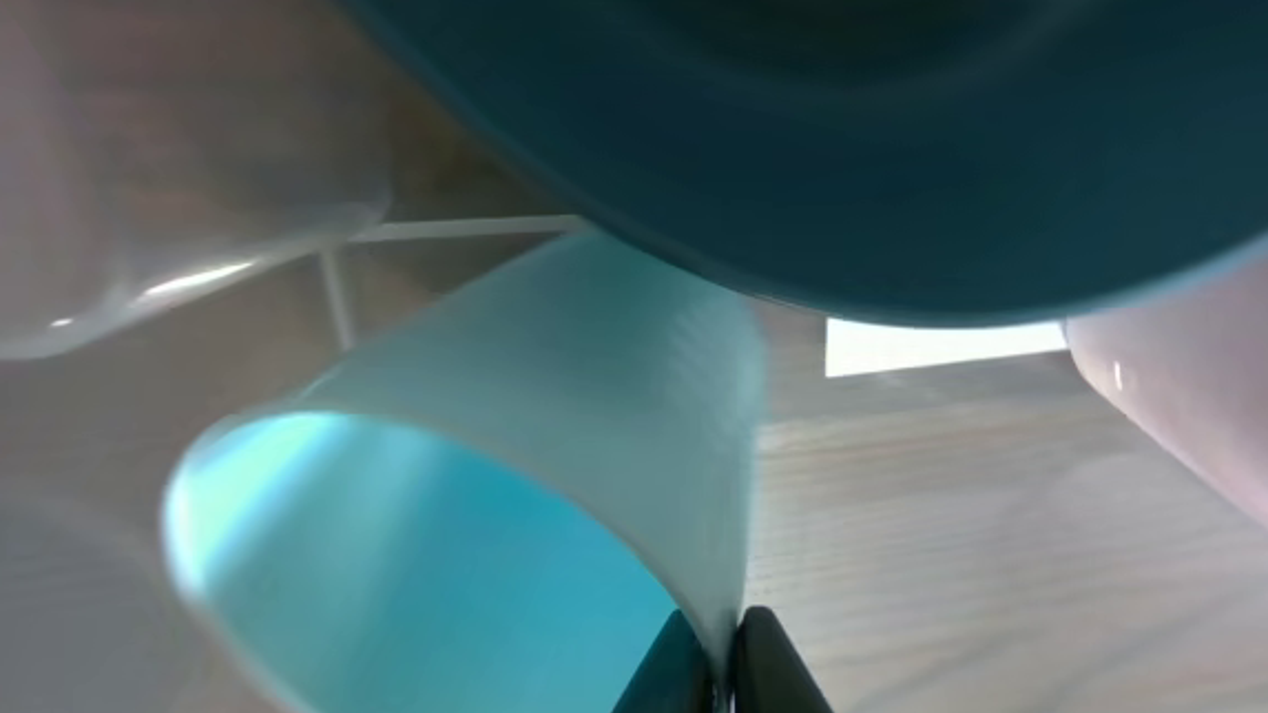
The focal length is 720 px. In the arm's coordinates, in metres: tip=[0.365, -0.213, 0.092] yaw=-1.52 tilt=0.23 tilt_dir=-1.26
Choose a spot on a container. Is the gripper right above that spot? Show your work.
Container: at (193, 167)
Spot straight below the gripper: (615, 372)
Offset right in the image ≈ -0.085 m
Offset up in the image ≈ 0.052 m
Image right, in the arm's axes = (cos(yaw), sin(yaw)) = (cos(-1.52), sin(-1.52)) = (0.051, -0.999)
Image up, in the arm's axes = (-sin(yaw), cos(yaw)) = (0.999, 0.051)
Move = offset right × image right + offset up × image up = -0.085 × (0.051, -0.999) + 0.052 × (0.999, 0.051) = (0.048, 0.088) m
Target = tip + move = (0.365, -0.213) + (0.048, 0.088) = (0.413, -0.125) m
Length of the move = √(0.048² + 0.088²) = 0.100 m
Lined up (within 0.02 m)? 0.100 ≥ 0.02, so no
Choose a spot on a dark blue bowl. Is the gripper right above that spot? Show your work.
Dark blue bowl: at (906, 156)
Spot straight below the gripper: (615, 372)
Offset right in the image ≈ 0.044 m
Offset up in the image ≈ 0.058 m
Image right, in the arm's axes = (cos(yaw), sin(yaw)) = (cos(-1.52), sin(-1.52)) = (0.051, -0.999)
Image up, in the arm's axes = (-sin(yaw), cos(yaw)) = (0.999, 0.051)
Move = offset right × image right + offset up × image up = 0.044 × (0.051, -0.999) + 0.058 × (0.999, 0.051) = (0.060, -0.041) m
Target = tip + move = (0.365, -0.213) + (0.060, -0.041) = (0.425, -0.254) m
Length of the move = √(0.060² + (-0.041)²) = 0.073 m
Lined up (within 0.02 m)? 0.073 ≥ 0.02, so no
